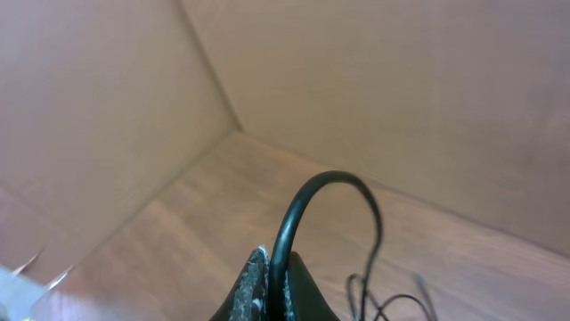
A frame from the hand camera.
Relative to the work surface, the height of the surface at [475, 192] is 0.082 metres.
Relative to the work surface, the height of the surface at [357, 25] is 0.393 metres.
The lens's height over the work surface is 0.578 metres.
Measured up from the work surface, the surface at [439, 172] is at 0.104 metres.
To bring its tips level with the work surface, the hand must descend 0.494 metres.
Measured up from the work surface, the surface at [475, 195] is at 0.075 metres.
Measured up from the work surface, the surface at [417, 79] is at 0.306 metres.
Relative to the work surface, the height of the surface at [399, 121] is 0.211 metres.
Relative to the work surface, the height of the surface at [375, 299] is 0.000 metres.
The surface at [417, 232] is 0.000 metres above the work surface.
